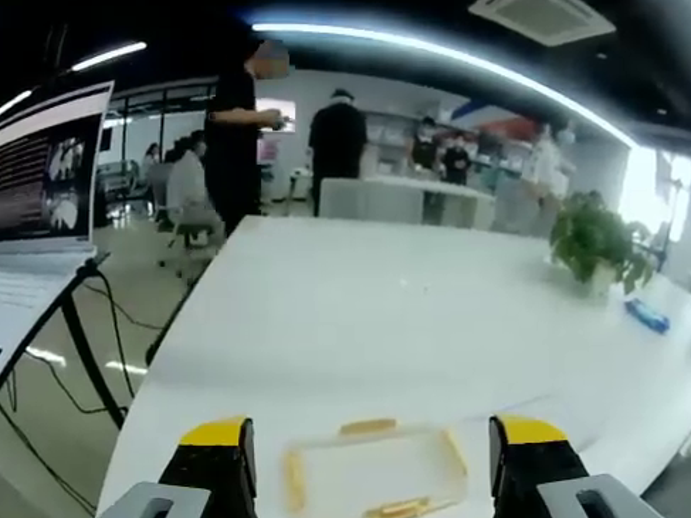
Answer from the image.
pixel (500, 180) distance from viewpoint (m):
3.59
true distance pixel (500, 180) to pixel (389, 85) (m):
2.11
sensor-to-pixel (517, 57) distance (m):
2.69
pixel (146, 151) z distance from camera (m):
3.42
pixel (559, 277) depth from viewpoint (m):
0.85
pixel (389, 85) camera distance (m):
3.93
pixel (329, 442) depth (from camera) (m):
0.29
